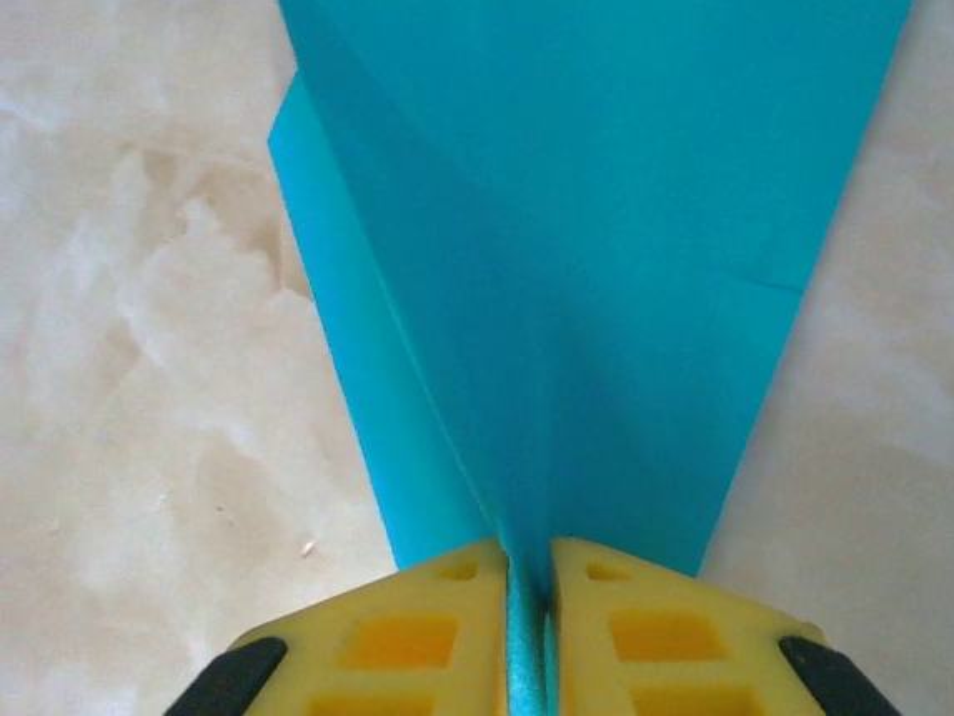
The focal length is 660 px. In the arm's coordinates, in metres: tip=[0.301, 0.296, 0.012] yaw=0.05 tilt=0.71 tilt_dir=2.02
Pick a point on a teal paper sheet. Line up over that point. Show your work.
Teal paper sheet: at (563, 142)
Going straight down, the gripper lands at: (537, 571)
Offset right in the image ≈ 0.005 m
Offset up in the image ≈ 0.064 m
Image right, in the arm's axes = (cos(yaw), sin(yaw)) = (cos(0.05), sin(0.05)) = (0.999, 0.050)
Image up, in the arm's axes = (-sin(yaw), cos(yaw)) = (-0.050, 0.999)
Move = offset right × image right + offset up × image up = 0.005 × (0.999, 0.050) + 0.064 × (-0.050, 0.999) = (0.002, 0.064) m
New position = tip + move = (0.301, 0.296) + (0.002, 0.064) = (0.303, 0.360) m
Distance to move = √(0.002² + 0.064²) = 0.064 m
Lined up before the move (within 0.02 m)? 0.064 ≥ 0.02, so no
